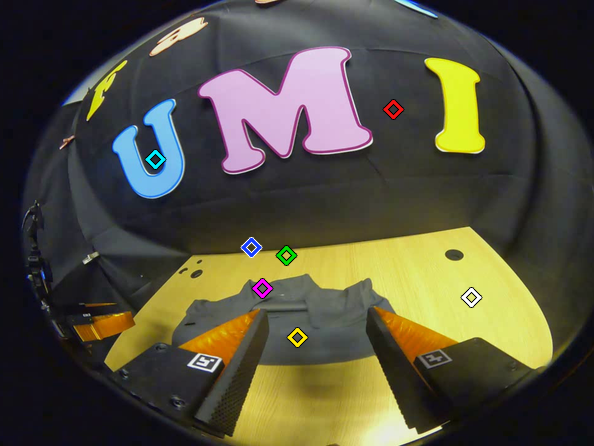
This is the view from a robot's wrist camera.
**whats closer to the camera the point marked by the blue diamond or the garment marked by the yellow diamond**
garment marked by the yellow diamond

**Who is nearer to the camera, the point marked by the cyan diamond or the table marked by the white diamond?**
table marked by the white diamond

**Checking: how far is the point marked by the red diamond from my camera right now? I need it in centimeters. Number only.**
31.0

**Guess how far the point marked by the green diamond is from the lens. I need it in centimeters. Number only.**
61.9

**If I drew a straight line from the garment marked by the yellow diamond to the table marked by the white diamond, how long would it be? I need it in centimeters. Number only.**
36.6

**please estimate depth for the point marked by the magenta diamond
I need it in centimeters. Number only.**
49.6

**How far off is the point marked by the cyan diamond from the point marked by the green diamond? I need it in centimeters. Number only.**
51.8

